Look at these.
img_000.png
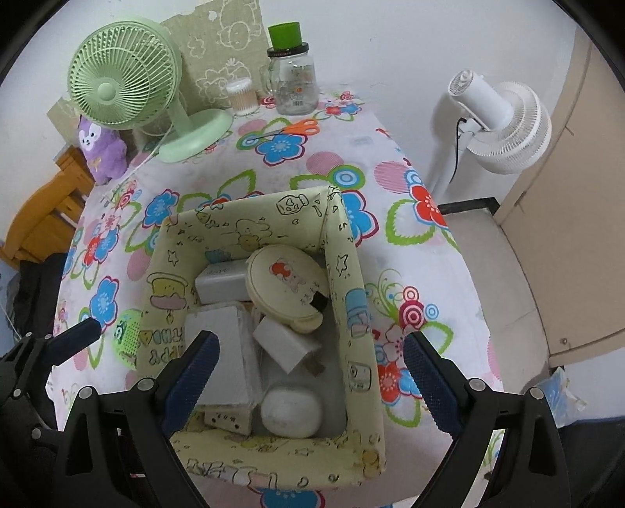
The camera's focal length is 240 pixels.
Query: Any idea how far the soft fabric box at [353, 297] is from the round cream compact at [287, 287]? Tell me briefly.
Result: Roughly 3 inches.
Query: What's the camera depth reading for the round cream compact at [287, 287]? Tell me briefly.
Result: Somewhere near 8 inches.
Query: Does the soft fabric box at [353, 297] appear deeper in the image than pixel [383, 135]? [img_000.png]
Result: No
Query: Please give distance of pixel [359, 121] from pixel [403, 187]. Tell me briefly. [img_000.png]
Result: 7 inches or so.
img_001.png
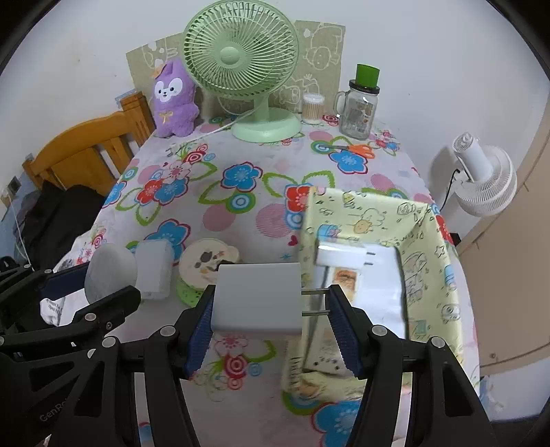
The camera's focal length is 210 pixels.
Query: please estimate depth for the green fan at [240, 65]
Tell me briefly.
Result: About 11 inches.
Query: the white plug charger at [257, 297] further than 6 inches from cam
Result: No
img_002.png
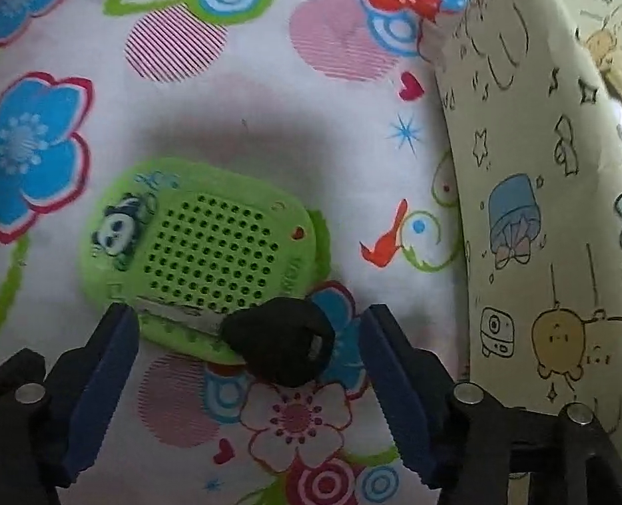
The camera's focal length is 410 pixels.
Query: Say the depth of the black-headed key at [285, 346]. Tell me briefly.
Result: About 6 inches from the camera.
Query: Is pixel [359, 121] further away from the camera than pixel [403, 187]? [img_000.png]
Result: Yes
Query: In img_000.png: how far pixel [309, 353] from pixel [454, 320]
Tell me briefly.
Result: The distance is about 6 inches.
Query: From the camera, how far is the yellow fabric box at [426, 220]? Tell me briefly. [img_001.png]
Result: 8 inches.
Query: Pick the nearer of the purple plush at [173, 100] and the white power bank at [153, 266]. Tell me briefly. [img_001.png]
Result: The white power bank is nearer the lens.
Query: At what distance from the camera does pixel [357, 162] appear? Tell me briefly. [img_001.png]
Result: Close to 16 inches.
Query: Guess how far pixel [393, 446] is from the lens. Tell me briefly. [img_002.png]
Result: Roughly 6 inches from the viewpoint.
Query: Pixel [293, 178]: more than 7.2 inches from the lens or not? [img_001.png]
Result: Yes
